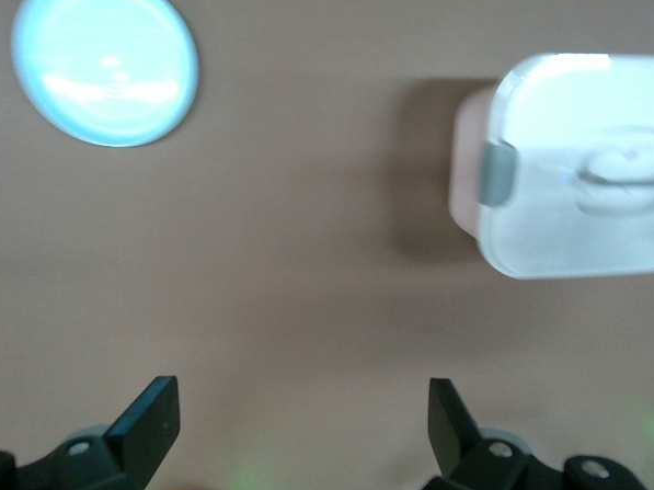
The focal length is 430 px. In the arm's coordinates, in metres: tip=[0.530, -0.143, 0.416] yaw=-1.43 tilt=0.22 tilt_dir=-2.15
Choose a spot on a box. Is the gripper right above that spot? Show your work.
Box: pixel (589, 183)
Spot straight below the gripper: (270, 218)
Gap right in the picture ~ 0.344 m
Gap up in the picture ~ 0.050 m
Picture right, in the arm's axes = (cos(yaw), sin(yaw)) = (cos(-1.43), sin(-1.43)) = (0.140, -0.990)
Picture up, in the arm's axes = (-sin(yaw), cos(yaw)) = (0.990, 0.140)
Move = gap right * picture right + gap up * picture up = 0.344 * (0.140, -0.990) + 0.050 * (0.990, 0.140) = (0.098, -0.334) m
New position = tip + move = (0.530, -0.143) + (0.098, -0.334) = (0.628, -0.477) m
Length of the move = sqrt(0.098**2 + (-0.334)**2) = 0.348 m
Lined up (within 0.02 m)? 0.348 >= 0.02, so no
